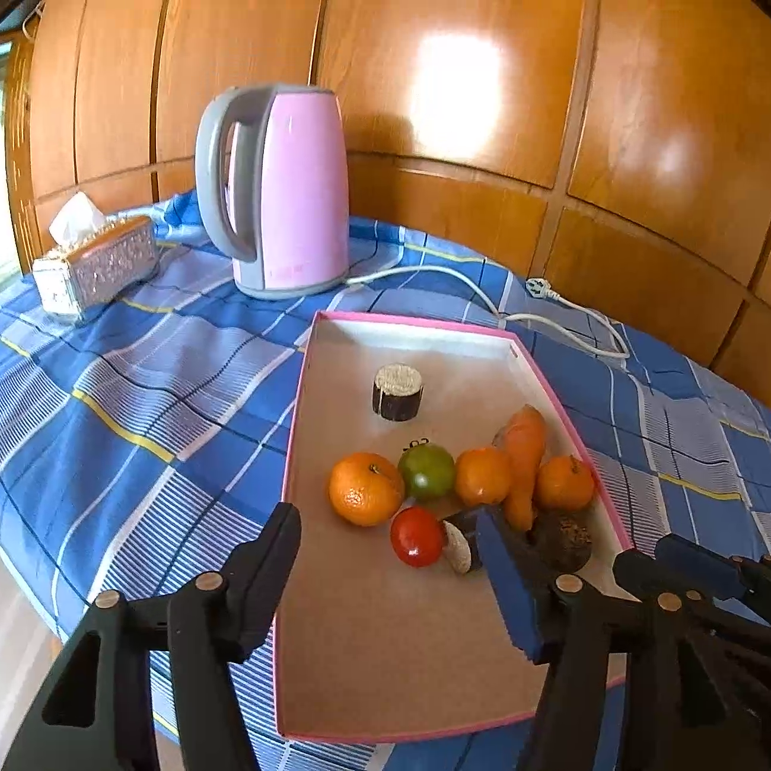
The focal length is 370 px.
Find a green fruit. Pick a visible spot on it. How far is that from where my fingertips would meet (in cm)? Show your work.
Where the fingertips would meet: at (386, 508), depth ≈ 13.1 cm
Green fruit: at (427, 470), depth ≈ 19.4 cm
Ahead = object depth − fingertip depth = 19.4 − 13.1 = 6.3 cm
Right of the fingertips ≈ 2.2 cm
Down from the fingertips ≈ -0.4 cm
Distance = √(ahead² + right² + down²) = √(6.3² + 2.2² + (-0.4)²) = 6.7 cm
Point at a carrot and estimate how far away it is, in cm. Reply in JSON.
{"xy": [520, 437], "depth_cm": 22.9}
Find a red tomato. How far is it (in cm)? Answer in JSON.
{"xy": [418, 537], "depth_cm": 16.8}
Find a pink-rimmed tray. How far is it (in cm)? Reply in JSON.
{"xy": [385, 652], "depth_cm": 14.2}
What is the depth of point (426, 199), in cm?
46.6
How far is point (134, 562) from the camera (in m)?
0.150
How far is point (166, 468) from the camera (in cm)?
19.4
